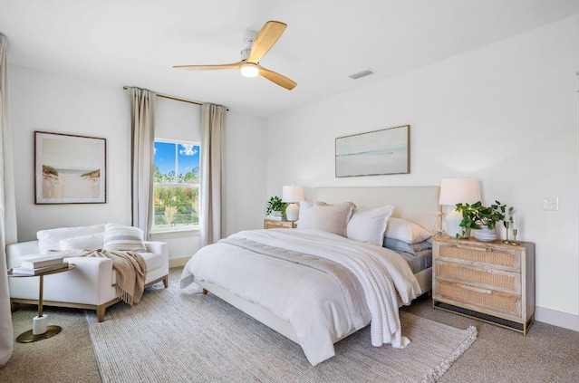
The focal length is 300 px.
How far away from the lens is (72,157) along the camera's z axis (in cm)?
392

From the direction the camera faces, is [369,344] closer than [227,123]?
Yes

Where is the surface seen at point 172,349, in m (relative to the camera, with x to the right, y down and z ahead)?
(-0.88, 1.19, 2.24)

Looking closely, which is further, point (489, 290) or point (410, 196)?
point (410, 196)

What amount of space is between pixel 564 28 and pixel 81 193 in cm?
558

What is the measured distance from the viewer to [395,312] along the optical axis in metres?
2.23

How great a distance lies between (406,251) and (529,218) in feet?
3.76

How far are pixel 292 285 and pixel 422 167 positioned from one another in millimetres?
2392

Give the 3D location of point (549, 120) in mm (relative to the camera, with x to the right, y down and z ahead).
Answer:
(2354, -640, 2688)

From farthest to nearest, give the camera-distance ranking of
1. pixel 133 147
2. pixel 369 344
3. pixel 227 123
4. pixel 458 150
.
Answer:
pixel 227 123 > pixel 133 147 > pixel 458 150 > pixel 369 344

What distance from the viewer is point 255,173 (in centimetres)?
583

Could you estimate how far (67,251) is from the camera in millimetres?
2982

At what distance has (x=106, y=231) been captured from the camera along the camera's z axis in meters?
3.47

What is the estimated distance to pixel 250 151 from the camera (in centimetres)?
574

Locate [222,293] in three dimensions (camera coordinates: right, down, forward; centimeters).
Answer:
(-66, 101, 293)

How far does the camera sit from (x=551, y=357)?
84.0 inches

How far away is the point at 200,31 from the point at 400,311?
10.8 feet

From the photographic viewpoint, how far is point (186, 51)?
10.4 feet

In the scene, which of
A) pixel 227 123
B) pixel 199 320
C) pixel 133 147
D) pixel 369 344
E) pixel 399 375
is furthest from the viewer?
pixel 227 123

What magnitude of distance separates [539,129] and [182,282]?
3.95 metres

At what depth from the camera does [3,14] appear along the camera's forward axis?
254 centimetres

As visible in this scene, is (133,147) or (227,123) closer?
(133,147)

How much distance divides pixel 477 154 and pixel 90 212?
4.84m
